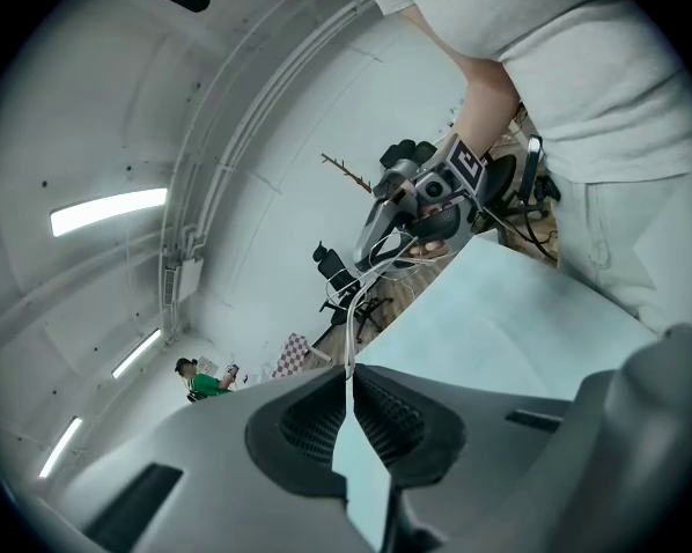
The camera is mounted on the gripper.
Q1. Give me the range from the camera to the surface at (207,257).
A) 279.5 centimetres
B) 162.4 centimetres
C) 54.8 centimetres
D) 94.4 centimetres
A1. A

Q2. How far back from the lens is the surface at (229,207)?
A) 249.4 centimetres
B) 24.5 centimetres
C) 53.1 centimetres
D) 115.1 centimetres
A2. A

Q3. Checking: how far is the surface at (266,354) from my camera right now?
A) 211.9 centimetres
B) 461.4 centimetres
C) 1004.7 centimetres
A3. A

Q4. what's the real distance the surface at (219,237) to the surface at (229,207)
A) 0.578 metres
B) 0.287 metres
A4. A

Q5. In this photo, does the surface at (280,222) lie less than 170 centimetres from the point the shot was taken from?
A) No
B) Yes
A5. A

